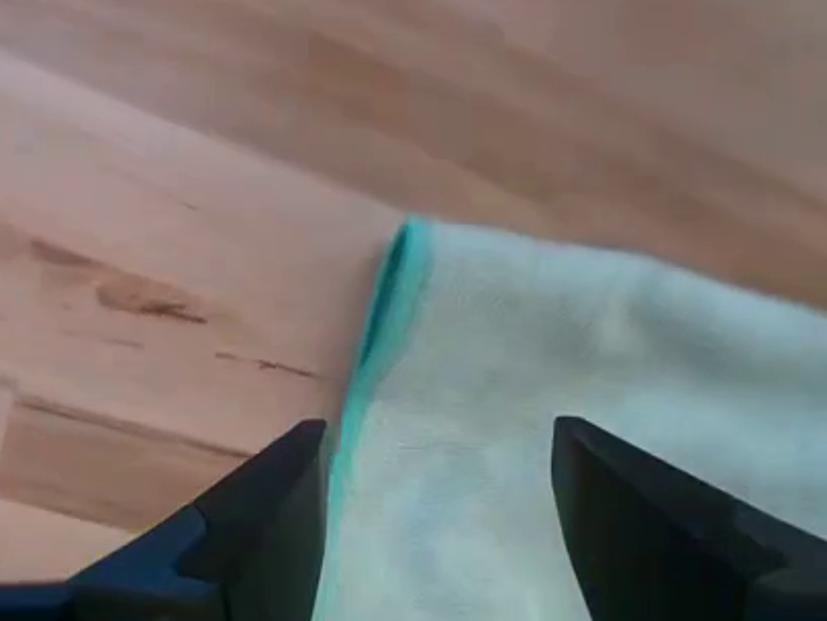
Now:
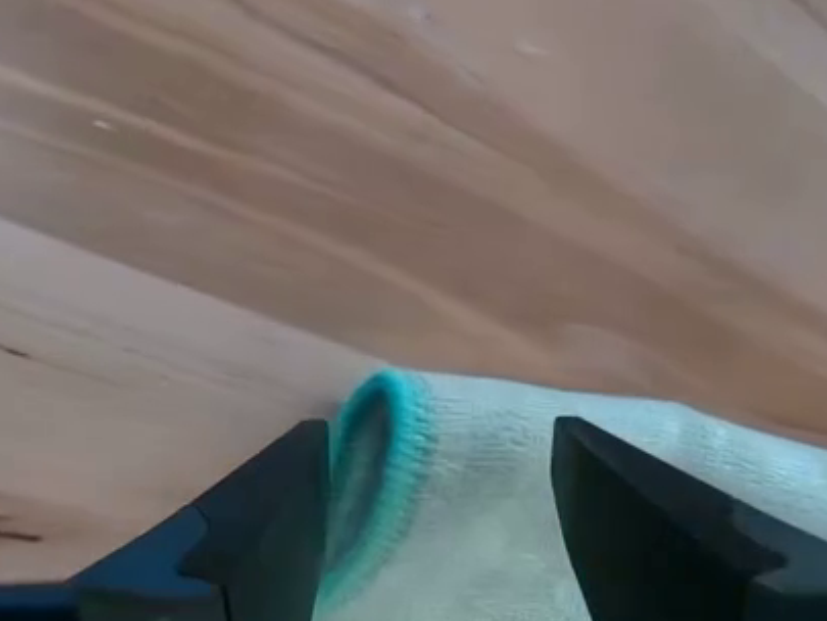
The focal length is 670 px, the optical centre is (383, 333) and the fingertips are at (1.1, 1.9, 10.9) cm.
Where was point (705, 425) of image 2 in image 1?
[661, 282]
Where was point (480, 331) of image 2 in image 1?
[489, 195]
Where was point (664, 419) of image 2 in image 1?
[628, 272]
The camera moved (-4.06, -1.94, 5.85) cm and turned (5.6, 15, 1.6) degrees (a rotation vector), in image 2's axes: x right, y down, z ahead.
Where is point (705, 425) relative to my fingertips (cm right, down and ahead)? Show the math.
In image 1: (661, 282)
Lens distortion: small
With the camera's turn undone = (661, 282) rotated by (-5.6, -15, -1.6) degrees = (471, 344)
Shift in x = 471 - 705 = -234 px
Pixels from centre = 471 - 383 = 88 px
Depth = (focal length * move right - pixels from centre * move ahead) / shift = (670 * (-4.06) - 88 * 5.85) / (-234) = (-2720.2 - 514.8) / (-234) = -3235 / (-234) = 13.8 cm
Right of the camera = (x - centre x) * depth / focal length = (705 - 383) * 13.8 / 670 = 6.6 cm
Down from the camera = (y - centre y) * depth / focal length = (425 - 333) * 13.8 / 670 = 1.9 cm
From the fingertips = (right, down, depth) - fingertips = (6.6, 1.9, 13.8) - (1.1, 1.9, 10.9) = (5.5, 0.0, 2.9) cm
If I closed now, would that point be between the fingertips? no
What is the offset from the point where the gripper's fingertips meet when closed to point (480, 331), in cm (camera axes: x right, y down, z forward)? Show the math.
In image 1: (489, 195)
Lens distortion: small
With the camera's turn undone = (489, 195) rotated by (-5.6, -15, -1.6) degrees = (309, 263)
Shift in x = 309 - 480 = -171 px
Pixels from centre = 309 - 383 = -74 px
Depth = (focal length * move right - pixels from centre * move ahead) / shift = (670 * (-4.06) - (-74) * 5.85) / (-171) = (-2720.2 - (-432.9)) / (-171) = -2287.3 / (-171) = 13.4 cm
Right of the camera = (x - centre x) * depth / focal length = (480 - 383) * 13.4 / 670 = 1.9 cm
Down from the camera = (y - centre y) * depth / focal length = (331 - 333) * 13.4 / 670 = 0.0 cm
From the fingertips = (right, down, depth) - fingertips = (1.9, 0.0, 13.4) - (1.1, 1.9, 10.9) = (0.8, -1.9, 2.5) cm
If I closed now, would that point be between the fingertips? no
